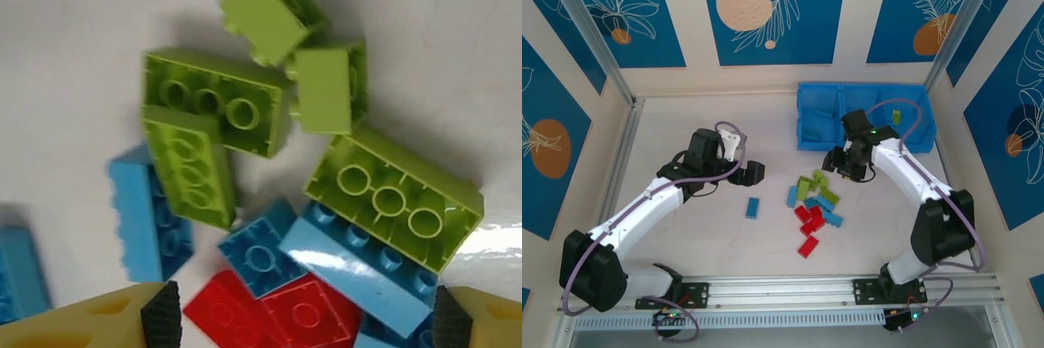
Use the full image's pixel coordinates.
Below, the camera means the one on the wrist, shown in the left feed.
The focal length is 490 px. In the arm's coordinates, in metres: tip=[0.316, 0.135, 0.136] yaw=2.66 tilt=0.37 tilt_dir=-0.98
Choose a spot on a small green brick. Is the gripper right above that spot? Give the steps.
Small green brick: pixel (270, 11)
Spot straight below the gripper: (397, 137)
Gap right in the image ≈ -0.044 m
Gap up in the image ≈ 0.049 m
Image right, in the arm's axes = (cos(yaw), sin(yaw)) = (cos(2.66), sin(2.66)) = (-0.886, 0.463)
Image up, in the arm's axes = (-sin(yaw), cos(yaw)) = (-0.463, -0.886)
Move = gap right * image right + gap up * image up = -0.044 * (-0.886, 0.463) + 0.049 * (-0.463, -0.886) = (0.016, -0.064) m
New position = tip + move = (0.316, 0.135) + (0.016, -0.064) = (0.332, 0.071) m
Distance to move = sqrt(0.016^2 + (-0.064)^2) = 0.066 m
Lined up (within 0.02 m)? 0.066 >= 0.02, so no
